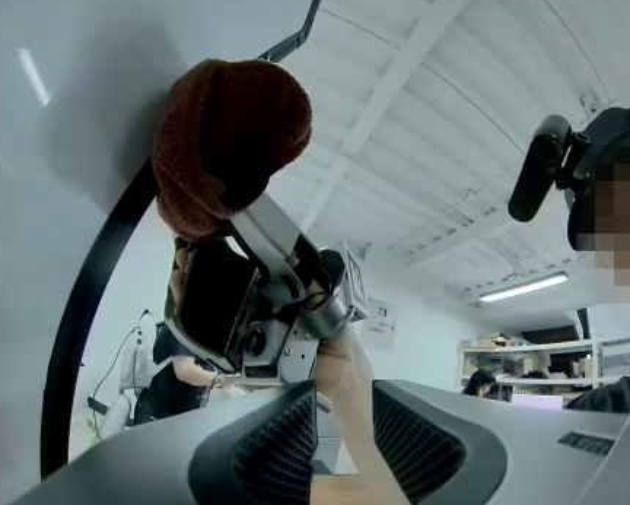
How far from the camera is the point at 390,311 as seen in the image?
8.249ft

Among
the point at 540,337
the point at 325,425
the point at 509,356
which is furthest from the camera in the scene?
the point at 540,337

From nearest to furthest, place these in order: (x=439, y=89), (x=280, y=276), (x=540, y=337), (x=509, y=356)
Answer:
(x=280, y=276), (x=439, y=89), (x=509, y=356), (x=540, y=337)

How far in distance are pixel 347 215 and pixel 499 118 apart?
5.546 feet

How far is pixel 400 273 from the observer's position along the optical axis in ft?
9.146

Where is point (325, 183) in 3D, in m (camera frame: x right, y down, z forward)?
(0.087, -0.598, 1.863)

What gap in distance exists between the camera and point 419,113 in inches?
46.29

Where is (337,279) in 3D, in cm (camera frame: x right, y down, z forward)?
(1.9, 2.3, 18.4)

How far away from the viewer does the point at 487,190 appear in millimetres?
1458

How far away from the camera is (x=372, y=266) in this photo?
2.677 m

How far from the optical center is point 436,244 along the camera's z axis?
2.316 meters

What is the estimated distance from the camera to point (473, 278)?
282.1 cm

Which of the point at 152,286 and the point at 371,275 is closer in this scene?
the point at 152,286

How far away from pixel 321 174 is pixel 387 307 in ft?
5.570

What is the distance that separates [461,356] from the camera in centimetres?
271.1

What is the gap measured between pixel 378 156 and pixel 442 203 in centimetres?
75.3

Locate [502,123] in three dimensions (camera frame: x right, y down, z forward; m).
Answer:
(1.127, -0.837, 0.976)

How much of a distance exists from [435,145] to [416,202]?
60.3 cm

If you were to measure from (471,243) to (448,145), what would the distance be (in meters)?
1.108

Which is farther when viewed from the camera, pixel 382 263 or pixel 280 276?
pixel 382 263

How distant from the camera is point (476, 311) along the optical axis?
10.561 feet

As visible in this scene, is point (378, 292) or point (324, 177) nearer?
point (324, 177)

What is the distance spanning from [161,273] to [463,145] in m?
2.885
